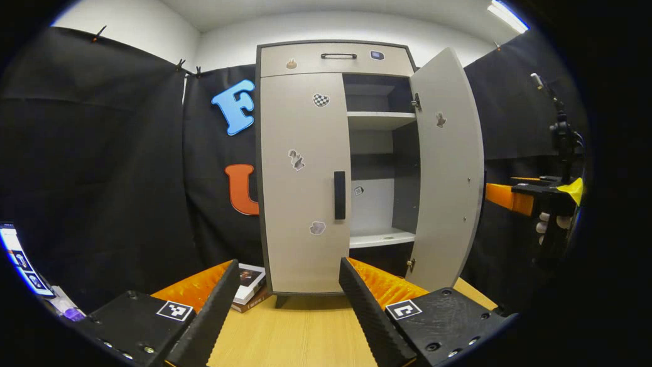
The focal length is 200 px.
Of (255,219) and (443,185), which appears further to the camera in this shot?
(255,219)

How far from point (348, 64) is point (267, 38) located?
1.321 meters

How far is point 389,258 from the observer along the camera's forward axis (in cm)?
82.3

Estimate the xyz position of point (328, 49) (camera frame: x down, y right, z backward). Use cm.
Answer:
(-49.3, 2.9, -52.1)

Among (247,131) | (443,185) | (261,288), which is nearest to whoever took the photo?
(443,185)

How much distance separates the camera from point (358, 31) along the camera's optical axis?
50.33 inches

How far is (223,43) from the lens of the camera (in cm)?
121.0

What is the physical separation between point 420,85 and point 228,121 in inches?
38.81

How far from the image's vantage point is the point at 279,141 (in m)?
0.532

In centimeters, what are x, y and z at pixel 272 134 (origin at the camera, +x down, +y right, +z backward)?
(-15.4, -14.5, -52.8)

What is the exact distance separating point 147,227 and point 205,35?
1.999 m

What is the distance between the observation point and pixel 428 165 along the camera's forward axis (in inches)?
21.94

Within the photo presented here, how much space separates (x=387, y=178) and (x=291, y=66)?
64.0 centimetres

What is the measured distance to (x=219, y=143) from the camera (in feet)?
3.308

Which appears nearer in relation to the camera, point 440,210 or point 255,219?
point 440,210

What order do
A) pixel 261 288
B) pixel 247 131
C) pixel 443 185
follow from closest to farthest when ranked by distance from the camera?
pixel 443 185 → pixel 261 288 → pixel 247 131

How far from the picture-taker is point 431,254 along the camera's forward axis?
51.8 cm

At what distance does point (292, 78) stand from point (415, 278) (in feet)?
2.734

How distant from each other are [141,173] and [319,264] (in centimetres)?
89.6

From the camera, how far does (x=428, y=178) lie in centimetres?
56.8

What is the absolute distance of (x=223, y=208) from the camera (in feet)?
3.406

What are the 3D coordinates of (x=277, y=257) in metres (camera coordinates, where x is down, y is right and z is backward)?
(0.265, -0.143, -0.573)
